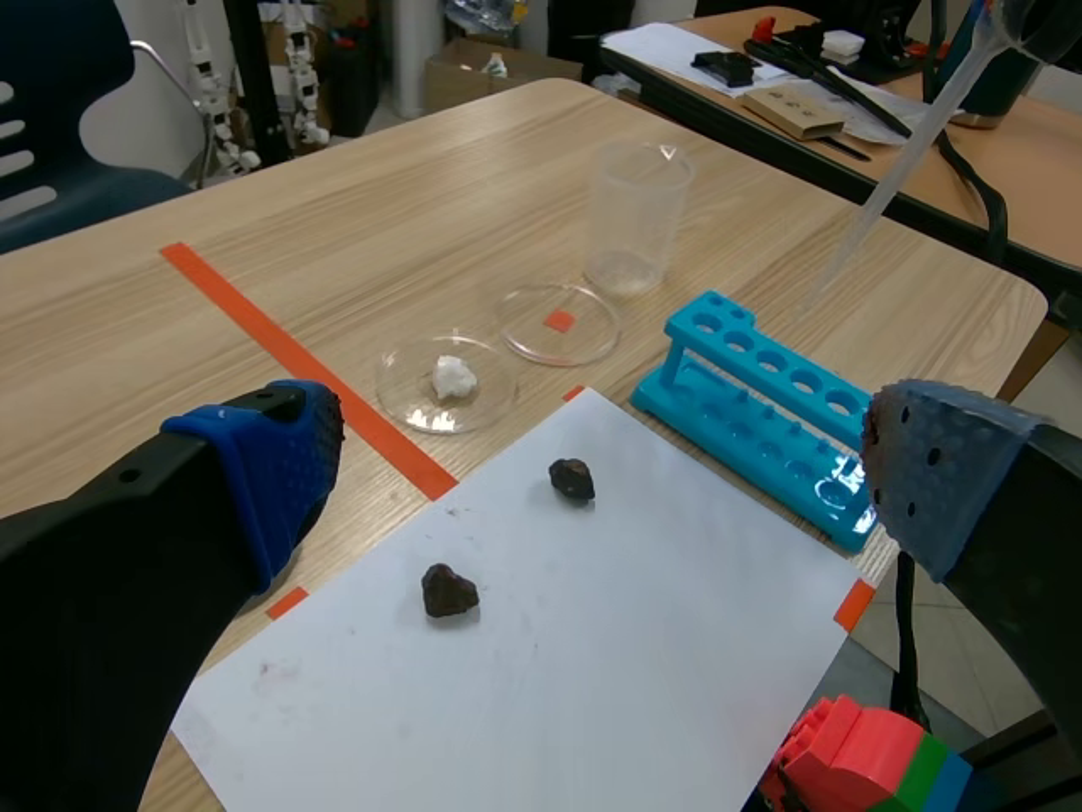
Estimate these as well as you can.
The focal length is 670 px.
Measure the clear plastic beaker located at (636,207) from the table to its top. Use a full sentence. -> In this pose, the height of the clear plastic beaker located at (636,207) is 9.5 cm.
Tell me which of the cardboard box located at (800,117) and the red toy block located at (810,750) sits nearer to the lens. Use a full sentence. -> Of the cardboard box located at (800,117) and the red toy block located at (810,750), nearest the camera position is the red toy block.
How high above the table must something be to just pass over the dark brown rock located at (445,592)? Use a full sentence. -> The top of the dark brown rock located at (445,592) is 1.9 cm above the table.
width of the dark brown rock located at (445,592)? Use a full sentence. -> The span of the dark brown rock located at (445,592) from edge to edge is 2.5 cm.
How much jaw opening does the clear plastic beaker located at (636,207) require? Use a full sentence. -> The clear plastic beaker located at (636,207) has a width of 6.9 cm.
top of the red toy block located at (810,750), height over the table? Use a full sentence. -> Measured up from the table, the highest point of the red toy block located at (810,750) is at 2.1 cm.
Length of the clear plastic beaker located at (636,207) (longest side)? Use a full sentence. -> From one end to the other, the clear plastic beaker located at (636,207) is roughly 11.4 cm.
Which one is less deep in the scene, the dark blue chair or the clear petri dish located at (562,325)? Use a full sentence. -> Comparing the dark blue chair and the clear petri dish located at (562,325), the smaller distance from the camera belongs to the clear petri dish.
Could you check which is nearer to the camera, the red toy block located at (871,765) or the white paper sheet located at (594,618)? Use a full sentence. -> Of the red toy block located at (871,765) and the white paper sheet located at (594,618), the lower depth value goes to the red toy block.
